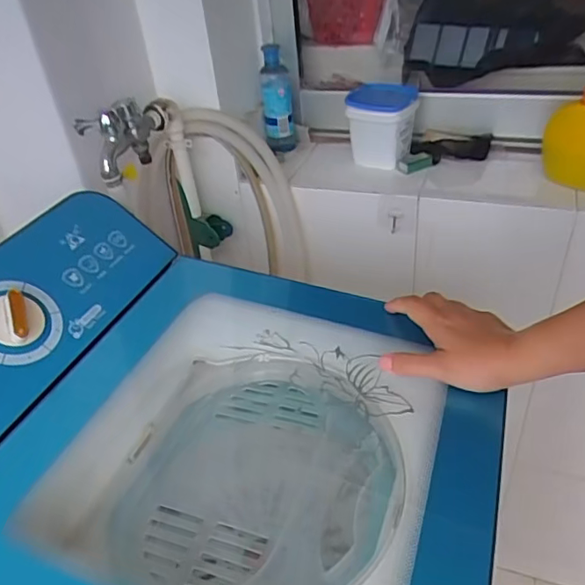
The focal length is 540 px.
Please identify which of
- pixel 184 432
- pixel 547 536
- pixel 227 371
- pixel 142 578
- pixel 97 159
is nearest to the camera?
pixel 142 578

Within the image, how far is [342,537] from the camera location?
23.65 inches

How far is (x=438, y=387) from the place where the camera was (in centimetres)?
47.4

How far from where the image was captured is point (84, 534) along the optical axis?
44.7 centimetres

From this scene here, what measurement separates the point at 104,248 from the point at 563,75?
2.322 ft

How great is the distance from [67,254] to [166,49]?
39.1cm

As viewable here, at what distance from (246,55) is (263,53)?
4.1cm

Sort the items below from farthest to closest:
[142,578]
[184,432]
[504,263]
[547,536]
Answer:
[547,536]
[504,263]
[184,432]
[142,578]

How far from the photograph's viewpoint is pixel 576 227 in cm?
70.2

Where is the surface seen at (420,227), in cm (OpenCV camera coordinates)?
(18.3, -9.3, 77.7)

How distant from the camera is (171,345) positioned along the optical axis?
1.938 ft

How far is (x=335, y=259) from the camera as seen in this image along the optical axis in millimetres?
891

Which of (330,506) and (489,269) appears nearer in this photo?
(330,506)

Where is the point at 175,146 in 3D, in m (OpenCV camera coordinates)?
(-0.168, -0.210, 0.778)

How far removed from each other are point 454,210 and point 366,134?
0.18 metres

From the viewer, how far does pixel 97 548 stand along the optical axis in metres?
0.44

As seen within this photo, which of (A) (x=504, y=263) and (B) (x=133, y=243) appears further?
(A) (x=504, y=263)

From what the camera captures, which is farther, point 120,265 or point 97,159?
point 97,159

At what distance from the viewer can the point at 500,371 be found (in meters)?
0.45

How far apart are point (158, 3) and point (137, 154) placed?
222mm

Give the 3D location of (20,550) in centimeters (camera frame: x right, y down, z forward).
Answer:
(-19.0, 18.1, 37.9)

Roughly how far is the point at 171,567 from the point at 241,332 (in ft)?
0.77

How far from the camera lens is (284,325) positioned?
0.55 meters
